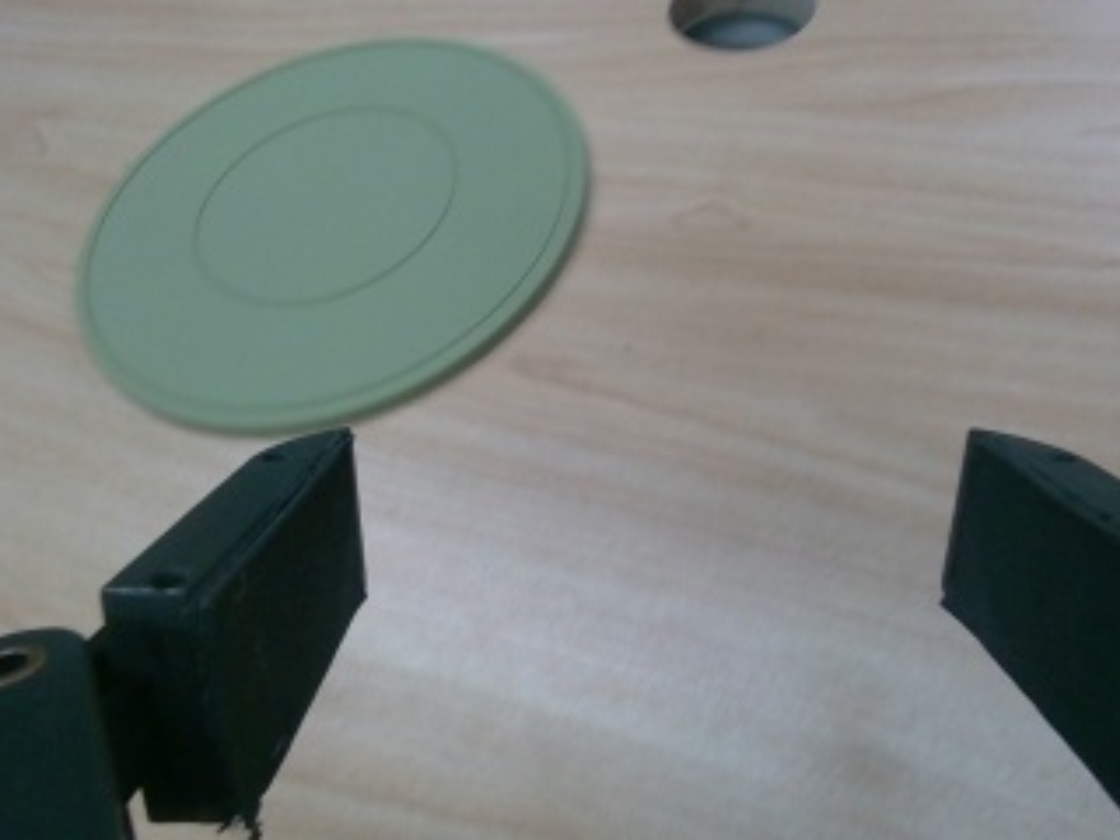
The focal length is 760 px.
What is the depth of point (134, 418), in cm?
20.6
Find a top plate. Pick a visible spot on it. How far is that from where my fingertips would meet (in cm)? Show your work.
Where the fingertips would meet: at (650, 463), depth ≈ 11.2 cm
Top plate: at (337, 232), depth ≈ 23.1 cm
Forward = object depth - fingertip depth = 23.1 - 11.2 = 11.9 cm
Right of the fingertips ≈ -8.6 cm
Down from the fingertips ≈ -6.3 cm
Total distance = √(forward² + right² + down²) = √(11.9² + (-8.6)² + (-6.3)²) = 16.0 cm
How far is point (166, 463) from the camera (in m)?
0.197
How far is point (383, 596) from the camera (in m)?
0.171
